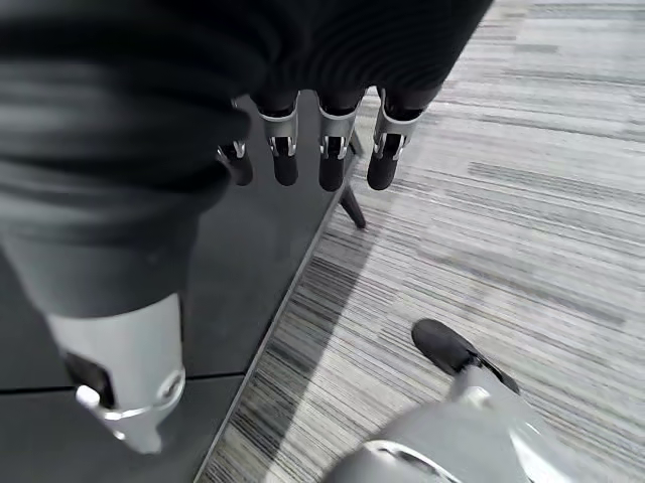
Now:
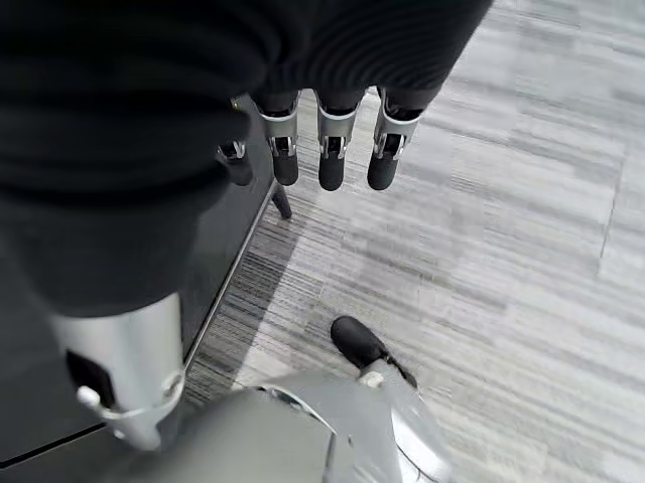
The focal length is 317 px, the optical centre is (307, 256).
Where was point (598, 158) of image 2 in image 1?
out of view
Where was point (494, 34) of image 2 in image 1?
[599, 24]
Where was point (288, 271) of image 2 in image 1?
[361, 278]
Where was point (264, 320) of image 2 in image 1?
[338, 324]
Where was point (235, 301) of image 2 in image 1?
[309, 304]
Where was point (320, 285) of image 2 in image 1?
[395, 292]
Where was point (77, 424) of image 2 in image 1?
hidden
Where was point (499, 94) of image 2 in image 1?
[606, 83]
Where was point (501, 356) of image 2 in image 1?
[617, 382]
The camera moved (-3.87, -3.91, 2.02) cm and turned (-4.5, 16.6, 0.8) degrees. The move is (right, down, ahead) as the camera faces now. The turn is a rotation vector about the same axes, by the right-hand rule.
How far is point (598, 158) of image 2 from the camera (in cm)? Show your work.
Match in image 1: out of view, so can't triangulate
Estimated depth ~ 62.6 cm
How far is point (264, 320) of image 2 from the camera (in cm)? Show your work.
Match in image 1: (338, 324)
Lens distortion: small
Without the rotation = (338, 324) rotated by (4.5, -16.6, -0.8) degrees = (246, 299)
Parallax in y = 299 - 320 = -21 px
Pixels from centre = 299 - 256 = 43 px
Depth = (focal length * move down - pixels from centre * move ahead) / parallax = (317 * (-3.91) - 43 * 2.02) / (-21) = (-1239.47 - 86.86) / (-21) = -1326.33 / (-21) = 63.2 cm
